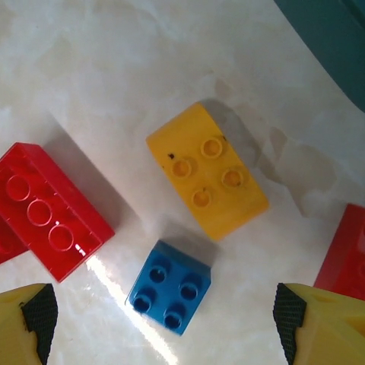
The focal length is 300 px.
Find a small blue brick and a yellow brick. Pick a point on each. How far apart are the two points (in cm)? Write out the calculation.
Small blue brick: pixel (170, 287), depth ≈ 13.9 cm
Yellow brick: pixel (206, 171), depth ≈ 13.4 cm
Difference in the image plane ≈ 5.6 cm
Depth difference = 13.9 - 13.4 = 0.5 cm
Distance = √(difference in the image plane² + depth difference²) = √(5.6² + 0.5²) = 5.6 cm
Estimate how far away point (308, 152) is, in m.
0.144
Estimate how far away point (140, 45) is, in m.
0.152
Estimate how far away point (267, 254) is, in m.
0.151
